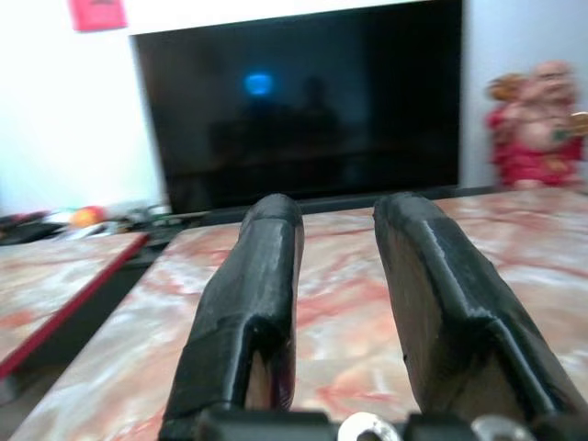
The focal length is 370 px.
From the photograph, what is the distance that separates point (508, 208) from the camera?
0.885 m

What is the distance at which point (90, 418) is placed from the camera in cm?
37.1

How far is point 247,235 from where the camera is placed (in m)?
0.073

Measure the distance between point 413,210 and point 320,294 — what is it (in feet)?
1.588

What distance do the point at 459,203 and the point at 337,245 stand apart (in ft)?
1.356

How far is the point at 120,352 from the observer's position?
47.9 cm

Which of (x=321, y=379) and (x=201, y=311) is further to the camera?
(x=321, y=379)

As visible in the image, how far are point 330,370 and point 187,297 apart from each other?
0.301 meters

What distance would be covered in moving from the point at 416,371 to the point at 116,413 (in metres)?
0.407

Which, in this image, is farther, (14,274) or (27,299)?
(14,274)

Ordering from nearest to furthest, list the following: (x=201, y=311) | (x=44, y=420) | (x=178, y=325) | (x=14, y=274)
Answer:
(x=201, y=311), (x=44, y=420), (x=178, y=325), (x=14, y=274)

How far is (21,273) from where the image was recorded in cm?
79.3

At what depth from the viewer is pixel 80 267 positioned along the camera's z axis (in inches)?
31.48

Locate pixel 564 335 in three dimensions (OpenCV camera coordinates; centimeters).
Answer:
(29.1, 12.8, 39.8)

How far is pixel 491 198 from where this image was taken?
951 mm

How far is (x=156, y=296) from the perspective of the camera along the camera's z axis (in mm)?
617

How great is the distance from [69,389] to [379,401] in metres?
0.342

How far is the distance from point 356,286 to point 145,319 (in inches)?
12.56

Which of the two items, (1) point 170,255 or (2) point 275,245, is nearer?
(2) point 275,245

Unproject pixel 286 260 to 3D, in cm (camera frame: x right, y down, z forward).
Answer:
(-0.2, 0.8, 6.6)

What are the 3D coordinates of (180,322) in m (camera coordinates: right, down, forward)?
(-0.164, 0.151, 0.531)

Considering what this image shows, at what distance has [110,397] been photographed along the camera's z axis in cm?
40.1

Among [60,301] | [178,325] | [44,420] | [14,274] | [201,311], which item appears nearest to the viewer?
[201,311]
